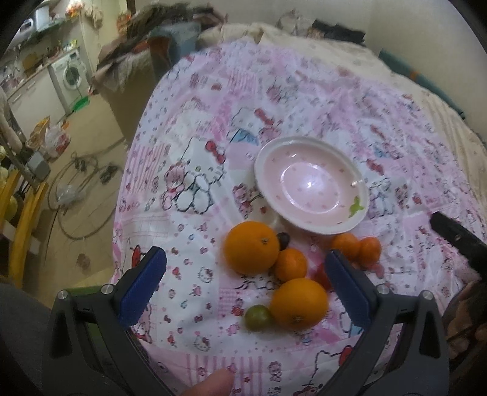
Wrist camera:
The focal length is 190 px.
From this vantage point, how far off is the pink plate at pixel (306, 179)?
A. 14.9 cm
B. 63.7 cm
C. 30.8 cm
C
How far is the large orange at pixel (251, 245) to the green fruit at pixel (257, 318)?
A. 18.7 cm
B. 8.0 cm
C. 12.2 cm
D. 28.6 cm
B
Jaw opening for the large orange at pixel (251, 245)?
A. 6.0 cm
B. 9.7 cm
A
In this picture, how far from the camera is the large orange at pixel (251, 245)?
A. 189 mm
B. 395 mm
A
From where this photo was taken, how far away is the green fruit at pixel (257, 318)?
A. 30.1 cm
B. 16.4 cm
B
